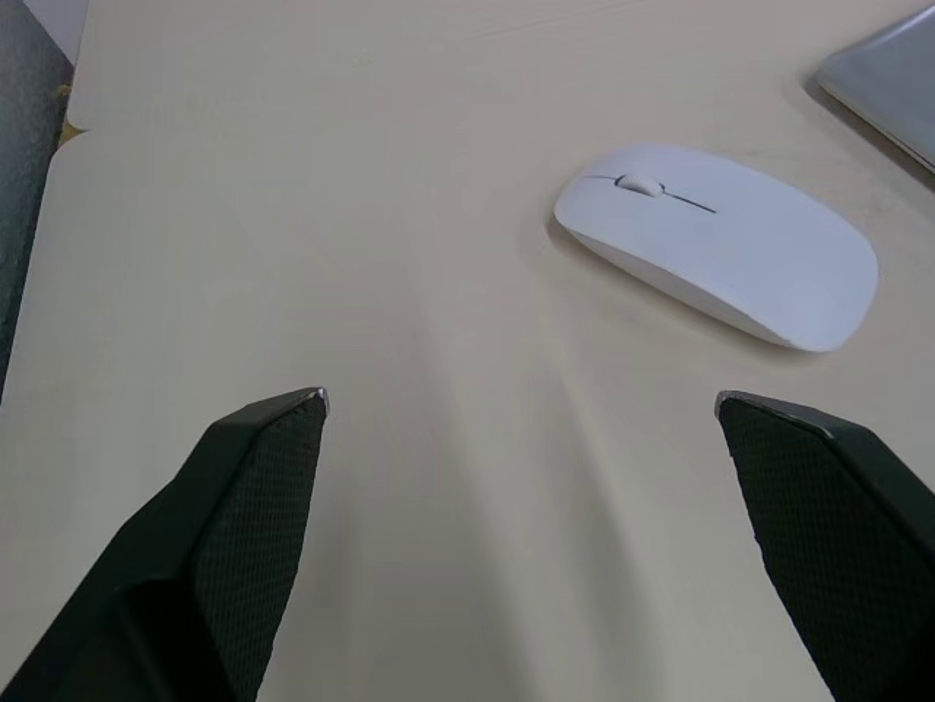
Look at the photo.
the mouse at [715, 243] measured length ... 113 millimetres
